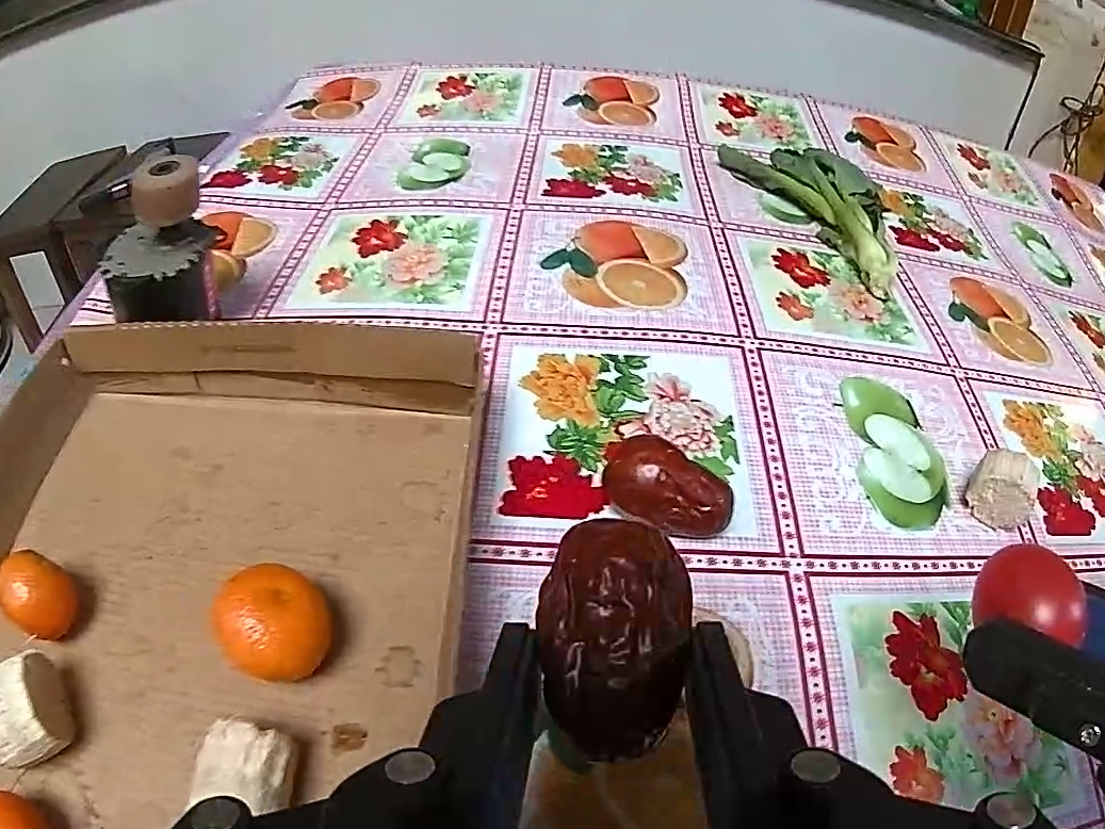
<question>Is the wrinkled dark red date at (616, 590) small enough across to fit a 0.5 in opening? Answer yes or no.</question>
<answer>No</answer>
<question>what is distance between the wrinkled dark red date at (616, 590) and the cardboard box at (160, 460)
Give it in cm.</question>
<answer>22 cm</answer>
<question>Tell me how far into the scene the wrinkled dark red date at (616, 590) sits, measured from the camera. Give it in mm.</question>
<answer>110 mm</answer>
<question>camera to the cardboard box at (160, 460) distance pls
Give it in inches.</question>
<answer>9 in</answer>
